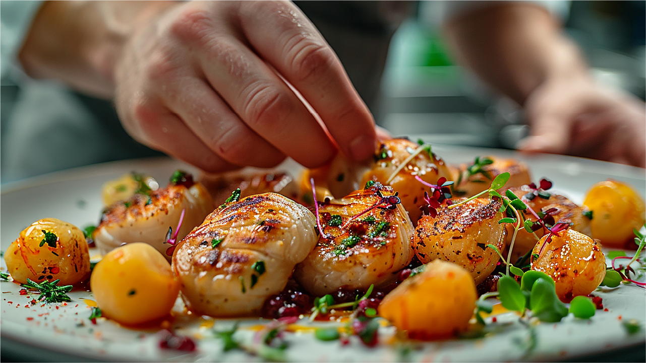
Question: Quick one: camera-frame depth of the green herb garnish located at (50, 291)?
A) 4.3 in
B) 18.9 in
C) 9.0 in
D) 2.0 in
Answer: C

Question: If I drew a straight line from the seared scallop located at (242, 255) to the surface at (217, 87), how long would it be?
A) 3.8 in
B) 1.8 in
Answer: A

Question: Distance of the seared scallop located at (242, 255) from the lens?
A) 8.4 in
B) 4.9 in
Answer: A

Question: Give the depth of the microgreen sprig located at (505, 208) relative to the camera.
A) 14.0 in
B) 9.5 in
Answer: B

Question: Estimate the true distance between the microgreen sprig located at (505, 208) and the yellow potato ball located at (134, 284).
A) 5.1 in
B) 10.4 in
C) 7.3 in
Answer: A

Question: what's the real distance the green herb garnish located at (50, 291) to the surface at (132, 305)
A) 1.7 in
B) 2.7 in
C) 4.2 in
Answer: A

